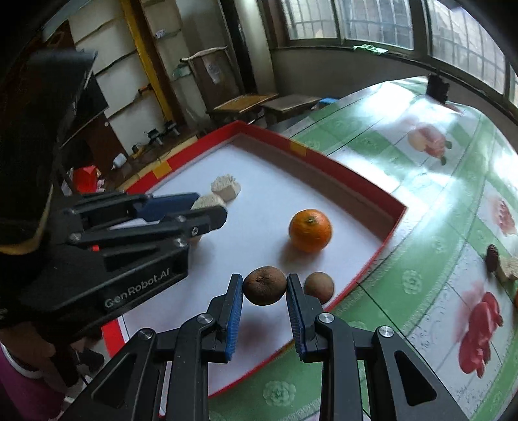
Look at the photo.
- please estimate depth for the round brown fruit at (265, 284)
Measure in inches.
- 4.4 inches
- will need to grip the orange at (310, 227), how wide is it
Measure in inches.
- 1.3 inches
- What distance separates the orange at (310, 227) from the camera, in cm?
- 13.9 centimeters
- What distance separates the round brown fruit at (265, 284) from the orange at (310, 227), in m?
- 0.054 meters
